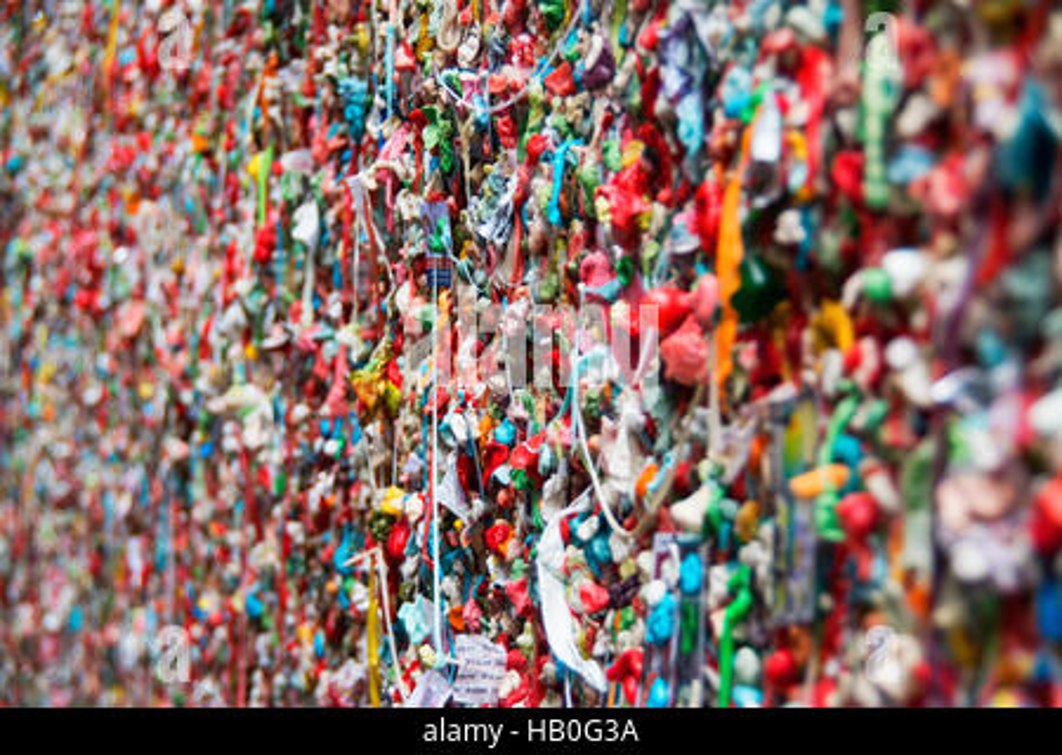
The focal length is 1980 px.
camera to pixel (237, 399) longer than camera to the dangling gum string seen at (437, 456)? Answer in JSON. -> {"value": true}
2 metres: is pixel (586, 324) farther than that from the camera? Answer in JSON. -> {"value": false}
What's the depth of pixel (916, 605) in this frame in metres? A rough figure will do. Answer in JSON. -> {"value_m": 1.3}
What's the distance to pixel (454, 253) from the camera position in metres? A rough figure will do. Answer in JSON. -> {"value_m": 1.9}
